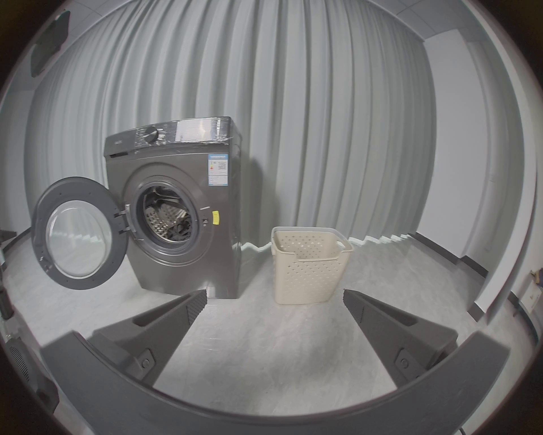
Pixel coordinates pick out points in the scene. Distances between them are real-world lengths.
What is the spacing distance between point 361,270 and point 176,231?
4.105 feet

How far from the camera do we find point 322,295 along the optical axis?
0.697m

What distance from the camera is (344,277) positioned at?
91.6 cm

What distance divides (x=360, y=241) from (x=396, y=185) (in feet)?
2.265

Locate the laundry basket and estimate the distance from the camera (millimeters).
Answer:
(309, 264), 614 millimeters

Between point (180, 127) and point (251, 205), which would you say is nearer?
point (180, 127)

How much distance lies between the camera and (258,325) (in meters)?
0.591

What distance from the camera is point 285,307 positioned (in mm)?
702

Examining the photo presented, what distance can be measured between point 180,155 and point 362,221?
4.890 feet

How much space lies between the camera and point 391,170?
1113 millimetres

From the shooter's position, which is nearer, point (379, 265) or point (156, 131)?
point (156, 131)

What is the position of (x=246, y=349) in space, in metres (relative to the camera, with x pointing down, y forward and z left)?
(0.547, 0.478, 0.103)

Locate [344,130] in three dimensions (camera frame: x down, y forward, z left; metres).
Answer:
(-0.666, 0.964, -0.565)

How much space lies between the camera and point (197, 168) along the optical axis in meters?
0.468

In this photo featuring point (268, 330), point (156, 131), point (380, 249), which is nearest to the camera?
point (156, 131)

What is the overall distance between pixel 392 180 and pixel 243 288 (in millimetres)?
1574

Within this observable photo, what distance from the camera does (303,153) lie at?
3.322 feet

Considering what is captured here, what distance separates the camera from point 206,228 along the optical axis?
21.88 inches
